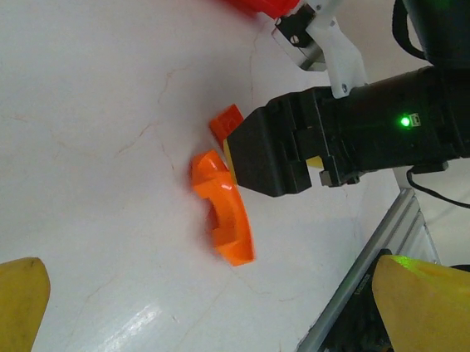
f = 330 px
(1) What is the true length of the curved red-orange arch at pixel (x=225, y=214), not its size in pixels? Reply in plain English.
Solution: Based on the photo, the length of the curved red-orange arch at pixel (x=225, y=214) is estimated at 0.089 meters.
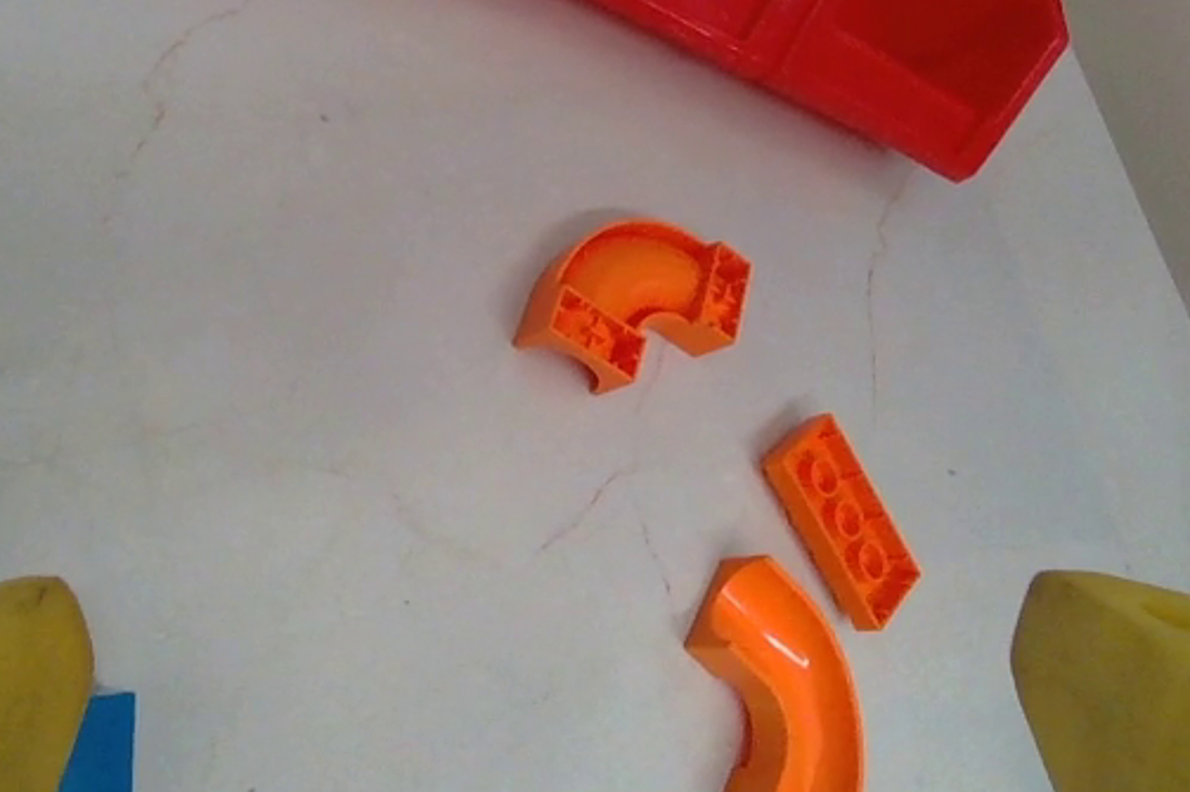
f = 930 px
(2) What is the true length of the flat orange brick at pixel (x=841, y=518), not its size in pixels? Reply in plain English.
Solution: Based on the photo, the length of the flat orange brick at pixel (x=841, y=518) is estimated at 0.066 meters.
